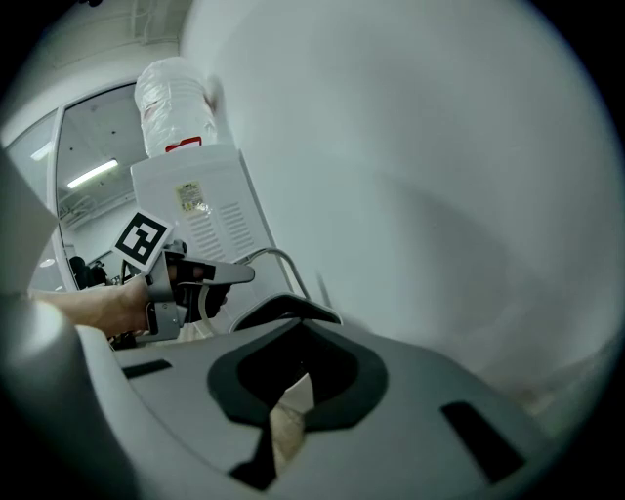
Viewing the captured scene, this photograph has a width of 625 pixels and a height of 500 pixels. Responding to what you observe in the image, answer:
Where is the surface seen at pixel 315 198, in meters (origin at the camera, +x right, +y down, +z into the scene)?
(0.009, -0.079, 0.224)

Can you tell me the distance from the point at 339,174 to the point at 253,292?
13.30 inches

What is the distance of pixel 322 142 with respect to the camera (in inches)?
6.77

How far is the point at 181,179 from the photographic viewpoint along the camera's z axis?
24.9 cm

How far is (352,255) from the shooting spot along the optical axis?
0.720ft

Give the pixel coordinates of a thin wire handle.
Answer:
[284, 258]

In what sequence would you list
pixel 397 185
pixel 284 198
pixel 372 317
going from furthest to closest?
pixel 284 198 → pixel 372 317 → pixel 397 185

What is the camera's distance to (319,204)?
223 mm

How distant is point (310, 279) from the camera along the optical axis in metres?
0.332

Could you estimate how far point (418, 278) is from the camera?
15.5cm

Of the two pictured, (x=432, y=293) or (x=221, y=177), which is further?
(x=221, y=177)

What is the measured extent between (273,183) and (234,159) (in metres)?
0.164

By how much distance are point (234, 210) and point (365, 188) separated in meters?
0.306

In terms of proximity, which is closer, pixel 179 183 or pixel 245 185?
pixel 179 183

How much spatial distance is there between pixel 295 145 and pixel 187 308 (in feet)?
0.946

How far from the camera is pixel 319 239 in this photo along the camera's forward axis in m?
0.257

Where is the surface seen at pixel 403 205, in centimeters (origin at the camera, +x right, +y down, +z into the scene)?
(10.0, -4.7, 13.9)

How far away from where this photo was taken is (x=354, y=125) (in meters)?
0.135
